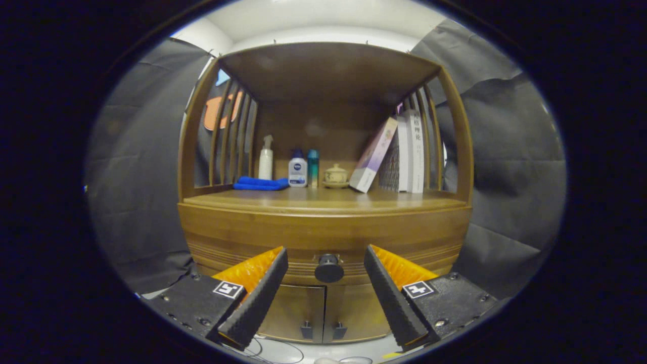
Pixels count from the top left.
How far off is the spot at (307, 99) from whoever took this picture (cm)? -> Estimated at 51.9 centimeters.
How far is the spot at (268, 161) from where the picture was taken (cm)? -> I'd estimate 50.4 centimeters.
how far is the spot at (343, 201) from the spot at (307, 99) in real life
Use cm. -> Roughly 47.0 centimeters in a straight line.
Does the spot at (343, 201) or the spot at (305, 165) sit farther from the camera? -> The spot at (305, 165) is further away.
